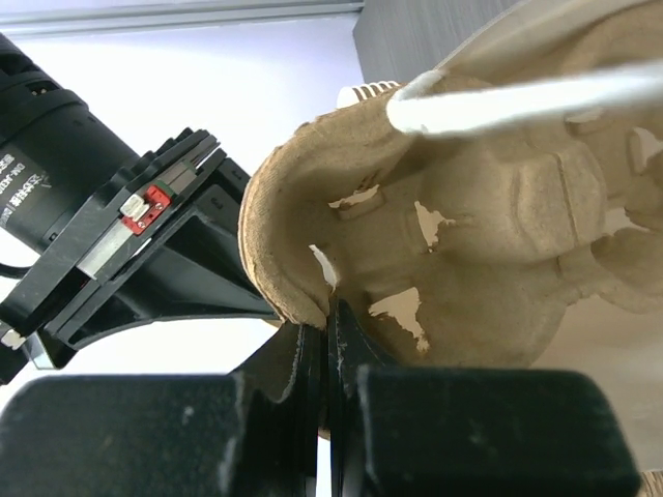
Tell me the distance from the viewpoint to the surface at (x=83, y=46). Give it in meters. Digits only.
0.727

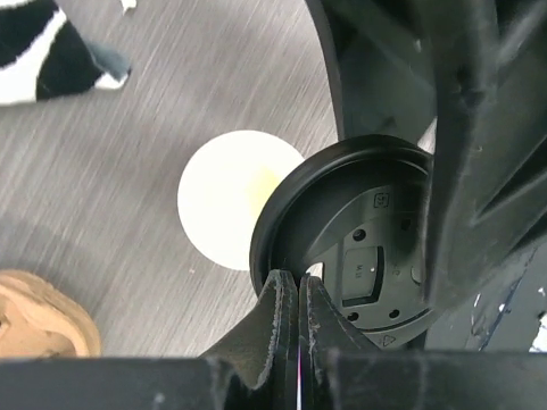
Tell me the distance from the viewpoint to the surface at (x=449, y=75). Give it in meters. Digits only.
0.092

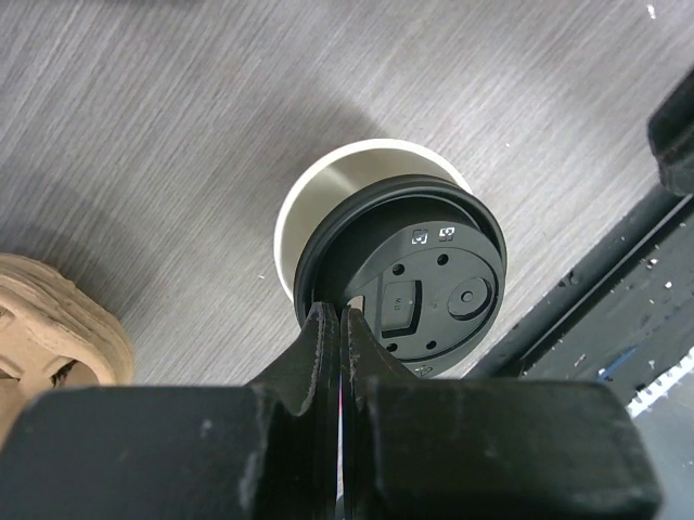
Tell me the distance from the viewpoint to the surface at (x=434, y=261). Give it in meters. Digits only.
0.149

